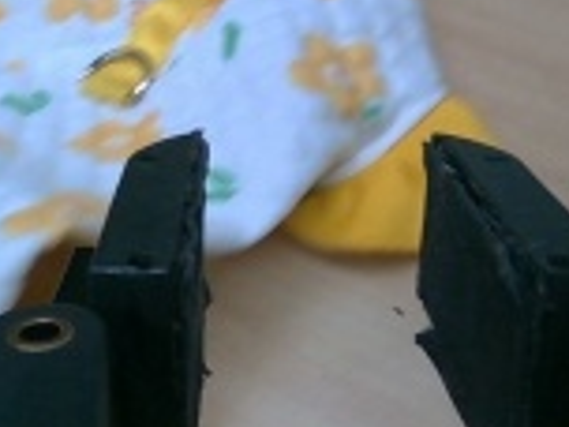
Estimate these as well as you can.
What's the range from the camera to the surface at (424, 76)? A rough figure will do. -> about 0.24 m
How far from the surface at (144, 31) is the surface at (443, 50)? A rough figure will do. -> about 0.10 m
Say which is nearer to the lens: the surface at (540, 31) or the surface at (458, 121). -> the surface at (458, 121)
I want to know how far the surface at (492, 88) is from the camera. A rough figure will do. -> about 0.25 m
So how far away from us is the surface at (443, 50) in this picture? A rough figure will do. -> about 0.26 m
